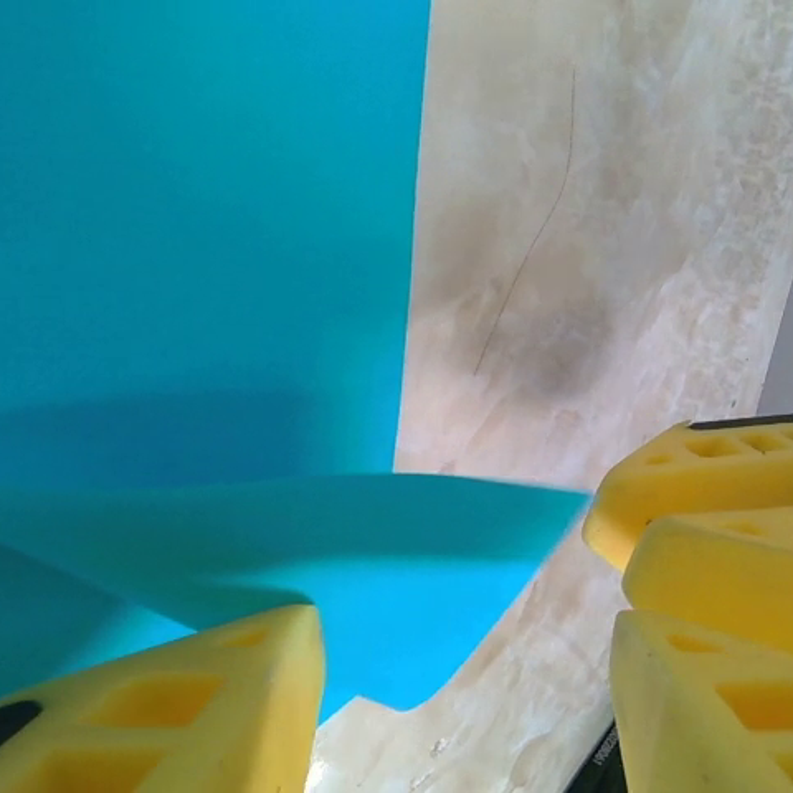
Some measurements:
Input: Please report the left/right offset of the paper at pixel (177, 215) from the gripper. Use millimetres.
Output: 38 to the left
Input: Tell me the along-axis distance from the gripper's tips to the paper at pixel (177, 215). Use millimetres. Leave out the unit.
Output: 16
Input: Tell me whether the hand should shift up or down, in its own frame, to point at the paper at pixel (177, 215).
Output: up
